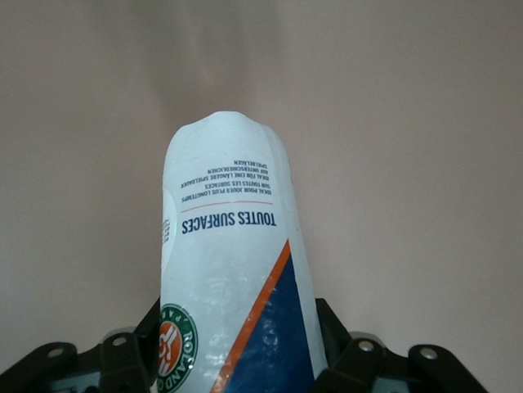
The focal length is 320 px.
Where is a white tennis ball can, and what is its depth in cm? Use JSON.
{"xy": [240, 332], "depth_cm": 10.6}
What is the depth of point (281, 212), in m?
0.134
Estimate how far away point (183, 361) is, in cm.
10.5
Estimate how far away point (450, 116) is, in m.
0.308
